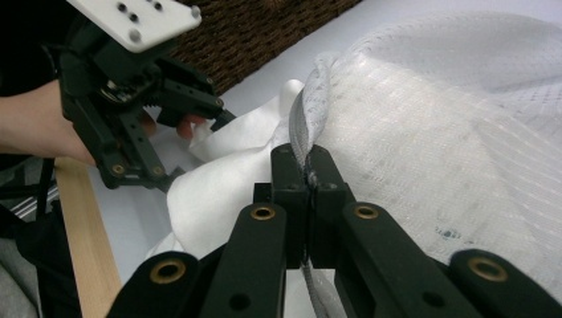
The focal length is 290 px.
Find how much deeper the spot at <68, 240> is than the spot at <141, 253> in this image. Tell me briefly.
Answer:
Estimated 5.4 cm.
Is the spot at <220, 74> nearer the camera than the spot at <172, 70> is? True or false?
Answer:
False.
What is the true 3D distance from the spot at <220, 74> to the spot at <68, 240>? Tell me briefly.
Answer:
24.1 cm
